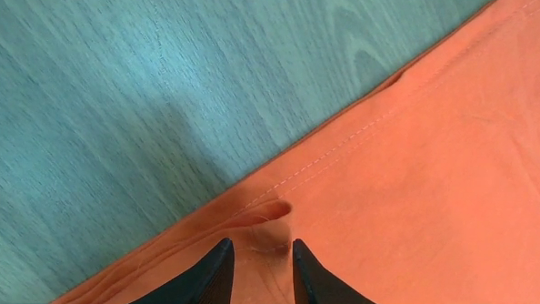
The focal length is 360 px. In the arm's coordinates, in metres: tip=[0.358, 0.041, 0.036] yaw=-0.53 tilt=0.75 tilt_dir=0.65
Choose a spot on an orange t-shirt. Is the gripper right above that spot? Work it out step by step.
Orange t-shirt: at (425, 194)
Where the gripper would land: (247, 235)
Error right in the image ~ 0.102 m
Error up in the image ~ 0.014 m
Image right, in the arm's axes = (cos(yaw), sin(yaw)) = (cos(-0.53), sin(-0.53)) = (0.863, -0.506)
Image up, in the arm's axes = (-sin(yaw), cos(yaw)) = (0.506, 0.863)
Move = error right * image right + error up * image up = 0.102 * (0.863, -0.506) + 0.014 * (0.506, 0.863) = (0.095, -0.040) m
Goal = tip + move = (0.358, 0.041) + (0.095, -0.040) = (0.453, 0.001) m
Distance to move = sqrt(0.095**2 + (-0.040)**2) = 0.103 m
Lined up (within 0.02 m)? 0.103 >= 0.02, so no
